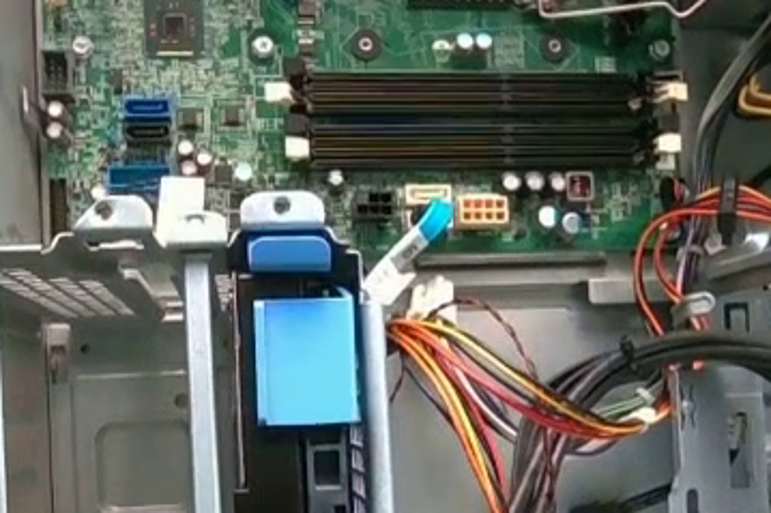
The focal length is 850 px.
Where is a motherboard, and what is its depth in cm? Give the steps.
Location: (314, 22)
Edges: (44, 55), (675, 55)
Apparent size = 675 - 44 = 631 px
Physical size ~ 24.0 cm
Depth = focal length * physical size / apparent size = 850 * 24.0 / 631 = 32.3 cm
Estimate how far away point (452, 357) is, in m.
0.280
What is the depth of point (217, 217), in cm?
17.2
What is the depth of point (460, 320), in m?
0.334
